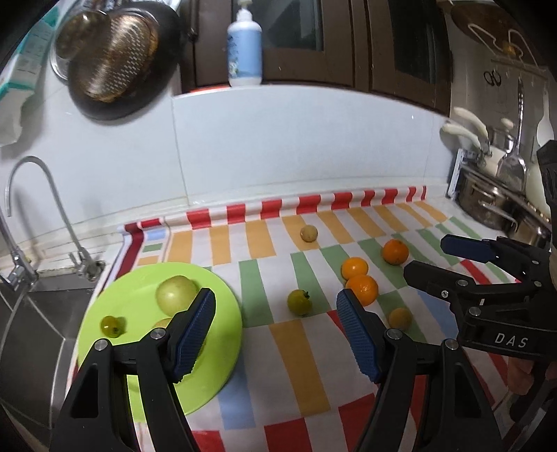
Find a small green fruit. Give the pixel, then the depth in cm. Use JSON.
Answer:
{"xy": [299, 303], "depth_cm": 22.5}

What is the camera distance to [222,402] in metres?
0.15

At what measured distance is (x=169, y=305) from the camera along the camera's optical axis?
0.20 m

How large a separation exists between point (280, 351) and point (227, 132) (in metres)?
0.33

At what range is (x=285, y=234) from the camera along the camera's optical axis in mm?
369

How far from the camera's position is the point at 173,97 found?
266mm

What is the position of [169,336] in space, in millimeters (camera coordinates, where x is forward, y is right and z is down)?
(71, -43, 40)

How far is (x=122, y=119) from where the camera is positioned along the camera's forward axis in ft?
0.84

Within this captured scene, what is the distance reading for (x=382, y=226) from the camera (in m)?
0.38

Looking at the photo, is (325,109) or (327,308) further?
(325,109)

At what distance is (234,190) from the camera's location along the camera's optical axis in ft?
1.28

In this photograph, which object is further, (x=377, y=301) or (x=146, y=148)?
(x=146, y=148)

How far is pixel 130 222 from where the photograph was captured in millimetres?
347

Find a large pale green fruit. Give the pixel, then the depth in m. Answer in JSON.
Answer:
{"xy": [176, 294], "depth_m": 0.206}

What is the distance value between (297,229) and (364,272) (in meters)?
0.15

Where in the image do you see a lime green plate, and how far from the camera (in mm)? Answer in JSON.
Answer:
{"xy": [223, 323], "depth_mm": 209}

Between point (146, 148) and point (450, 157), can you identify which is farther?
point (450, 157)

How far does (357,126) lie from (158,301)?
17.41 inches

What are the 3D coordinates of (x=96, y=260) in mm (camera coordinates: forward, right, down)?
(318, -361, 49)

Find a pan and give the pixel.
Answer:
(115,59)

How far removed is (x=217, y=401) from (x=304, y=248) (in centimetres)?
25.0
